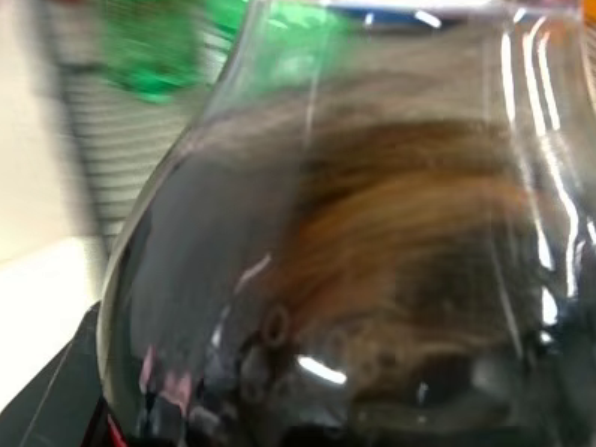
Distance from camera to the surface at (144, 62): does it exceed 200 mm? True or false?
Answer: True.
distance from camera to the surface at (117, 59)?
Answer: 33.0 cm.
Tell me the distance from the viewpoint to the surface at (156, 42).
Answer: 31.4 cm.
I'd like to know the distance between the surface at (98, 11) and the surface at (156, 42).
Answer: 3.2 cm.
